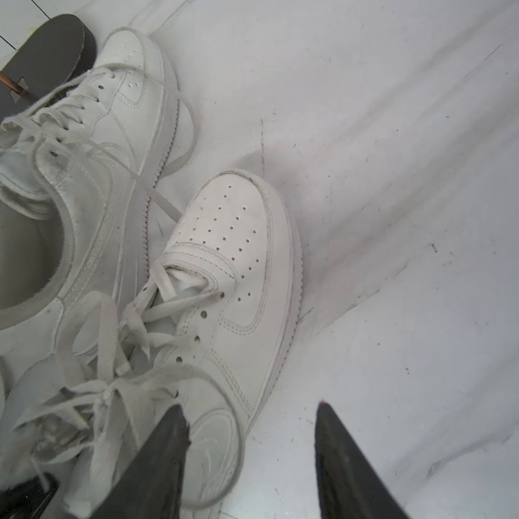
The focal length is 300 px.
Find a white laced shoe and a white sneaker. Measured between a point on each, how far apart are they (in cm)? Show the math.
White laced shoe: at (67, 173), depth ≈ 19.3 cm
White sneaker: at (207, 325), depth ≈ 17.4 cm
Difference in the image plane ≈ 12.7 cm
Depth difference = 19.3 − 17.4 = 1.9 cm
Distance = √(difference in the image plane² + depth difference²) = √(12.7² + 1.9²) = 12.8 cm
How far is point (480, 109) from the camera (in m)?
0.211
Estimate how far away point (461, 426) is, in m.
0.174
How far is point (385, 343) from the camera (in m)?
0.197
